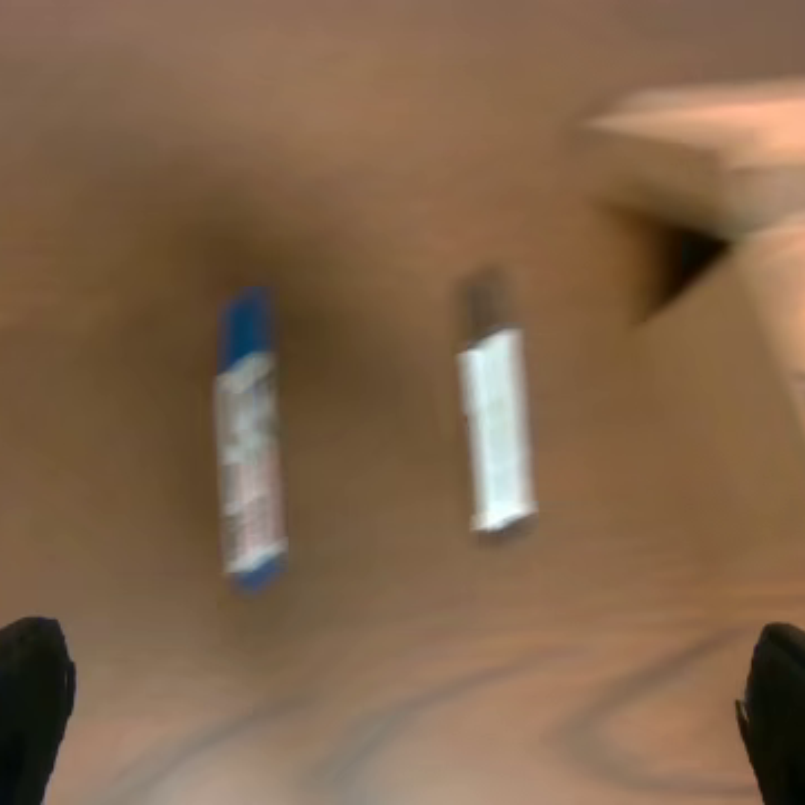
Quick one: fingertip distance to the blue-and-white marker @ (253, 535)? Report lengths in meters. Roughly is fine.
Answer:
0.25 m.
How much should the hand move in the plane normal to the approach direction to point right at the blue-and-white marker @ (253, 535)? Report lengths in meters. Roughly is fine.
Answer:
Left: 0.07 m and down: 0.13 m.
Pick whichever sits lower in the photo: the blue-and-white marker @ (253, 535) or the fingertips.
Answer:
The fingertips.
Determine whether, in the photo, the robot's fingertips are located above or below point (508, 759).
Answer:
Above.
